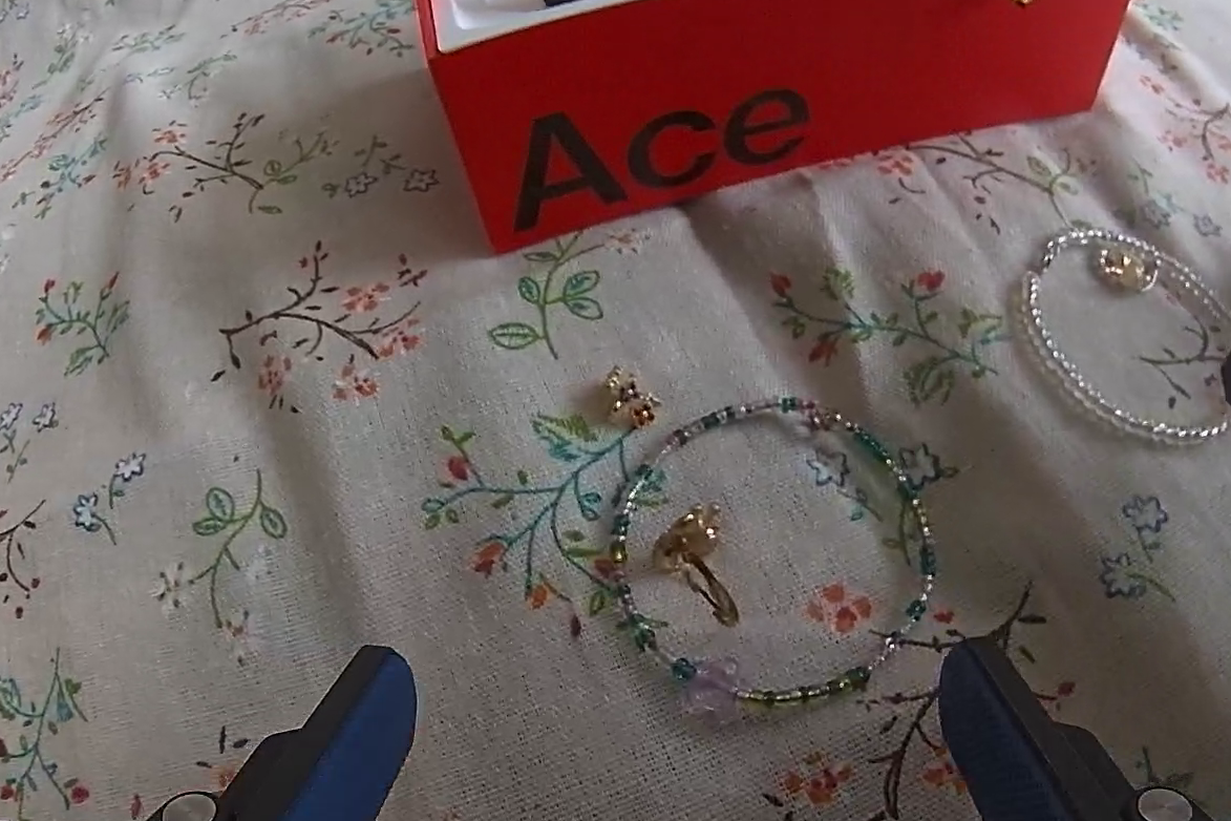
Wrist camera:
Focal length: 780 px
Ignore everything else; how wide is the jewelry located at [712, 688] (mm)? About 60 mm, judging by the image.
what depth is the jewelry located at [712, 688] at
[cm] Close to 13 cm.
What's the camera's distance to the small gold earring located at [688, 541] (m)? I'd estimate 0.14 m.
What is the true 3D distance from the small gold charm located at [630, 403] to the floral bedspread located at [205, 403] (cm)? Estimated: 10 cm.
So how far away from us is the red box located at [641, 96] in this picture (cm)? That's 15 cm.
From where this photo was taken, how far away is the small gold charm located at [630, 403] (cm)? Depth: 16 cm.
